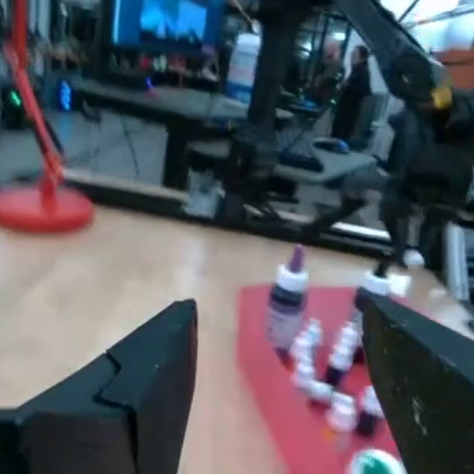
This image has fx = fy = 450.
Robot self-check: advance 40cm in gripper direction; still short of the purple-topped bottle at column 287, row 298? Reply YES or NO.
NO
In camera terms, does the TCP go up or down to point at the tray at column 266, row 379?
Down
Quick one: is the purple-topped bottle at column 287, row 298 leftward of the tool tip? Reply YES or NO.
NO
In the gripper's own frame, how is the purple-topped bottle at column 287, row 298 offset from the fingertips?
Right 3.7cm, down 14.6cm, forward 27.4cm
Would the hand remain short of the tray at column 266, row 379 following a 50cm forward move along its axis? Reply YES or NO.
NO
